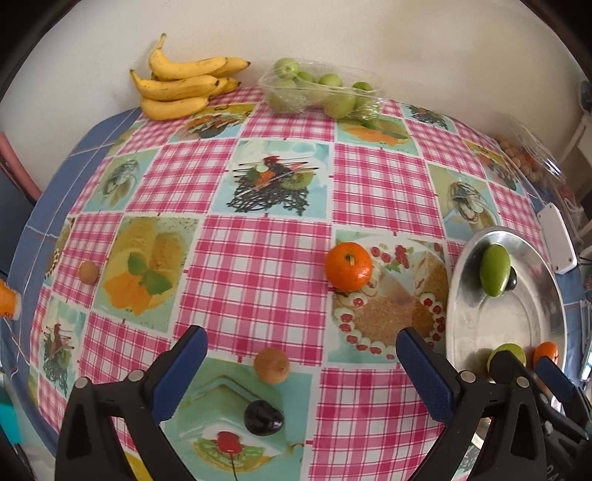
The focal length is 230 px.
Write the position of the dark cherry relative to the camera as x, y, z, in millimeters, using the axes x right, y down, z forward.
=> (-23, 102, 121)
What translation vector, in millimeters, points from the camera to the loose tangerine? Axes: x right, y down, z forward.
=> (34, 4, 157)
